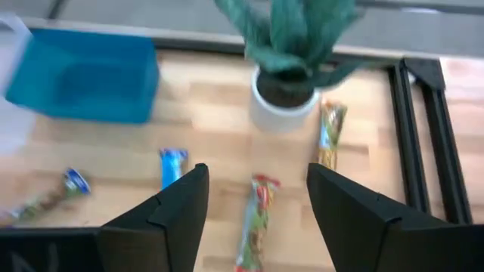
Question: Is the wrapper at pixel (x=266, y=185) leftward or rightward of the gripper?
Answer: For alignment with the wrapper at pixel (x=266, y=185), the direction of travel is right.

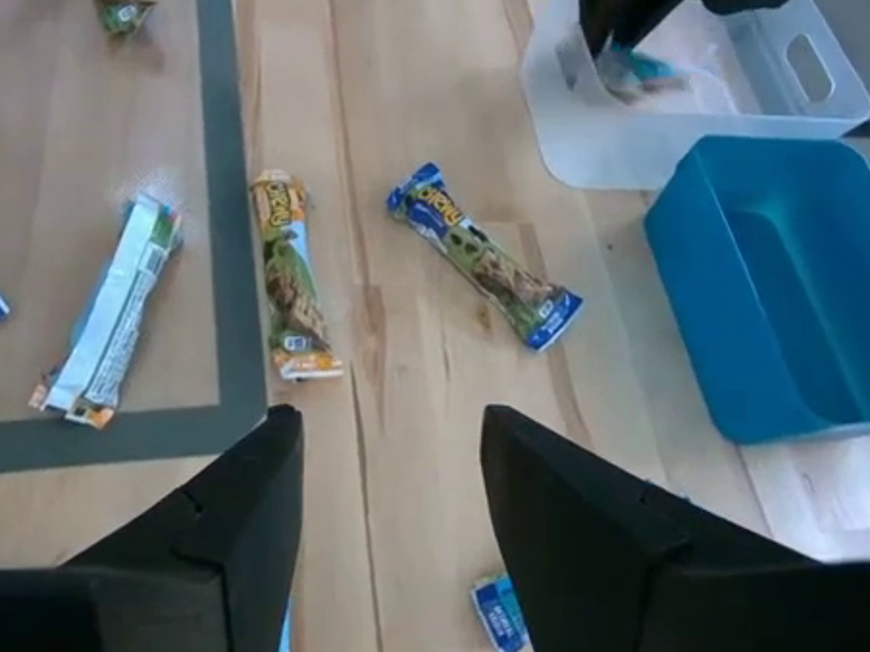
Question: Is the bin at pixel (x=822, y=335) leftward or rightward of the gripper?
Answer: For alignment with the bin at pixel (x=822, y=335), the direction of travel is right.

